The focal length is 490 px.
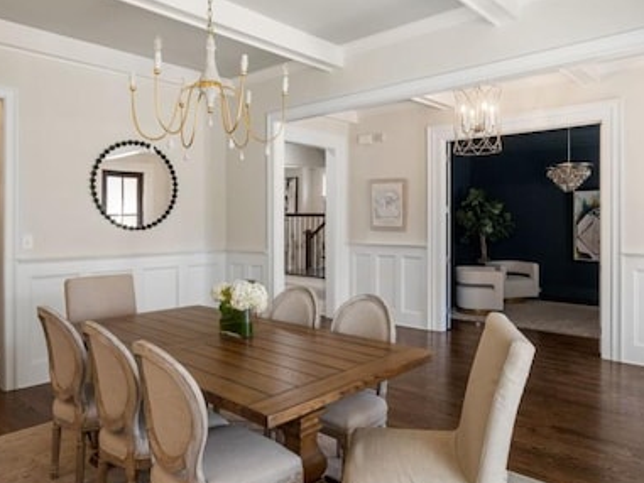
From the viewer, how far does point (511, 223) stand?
860cm

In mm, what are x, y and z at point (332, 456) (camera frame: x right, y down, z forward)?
(60, 1199, 2818)

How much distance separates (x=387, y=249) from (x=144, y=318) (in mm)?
3675

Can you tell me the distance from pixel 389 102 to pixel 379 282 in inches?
114

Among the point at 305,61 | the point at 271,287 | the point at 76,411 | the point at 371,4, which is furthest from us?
the point at 271,287

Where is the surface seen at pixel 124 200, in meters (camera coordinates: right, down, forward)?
(-1.81, -0.39, 4.56)

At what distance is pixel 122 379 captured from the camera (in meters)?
1.97

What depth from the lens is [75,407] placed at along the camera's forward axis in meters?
2.37

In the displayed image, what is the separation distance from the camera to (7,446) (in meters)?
2.94

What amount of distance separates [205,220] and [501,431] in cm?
414

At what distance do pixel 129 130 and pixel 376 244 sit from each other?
10.7 feet

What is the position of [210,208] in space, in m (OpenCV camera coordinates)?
(-1.18, -0.36, 5.27)

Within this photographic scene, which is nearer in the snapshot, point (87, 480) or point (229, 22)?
point (87, 480)

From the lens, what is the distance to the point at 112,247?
14.7ft

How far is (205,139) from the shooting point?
206 inches

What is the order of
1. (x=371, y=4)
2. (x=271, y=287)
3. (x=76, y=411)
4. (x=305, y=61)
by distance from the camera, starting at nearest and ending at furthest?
(x=76, y=411), (x=371, y=4), (x=305, y=61), (x=271, y=287)

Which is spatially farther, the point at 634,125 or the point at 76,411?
the point at 634,125

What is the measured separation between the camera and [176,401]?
1670 mm

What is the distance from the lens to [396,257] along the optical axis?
6.18 m

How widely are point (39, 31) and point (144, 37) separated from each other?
2.57 feet

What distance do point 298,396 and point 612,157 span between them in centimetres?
419

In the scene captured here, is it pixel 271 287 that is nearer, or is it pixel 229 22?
pixel 229 22

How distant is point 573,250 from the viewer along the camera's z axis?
8066mm
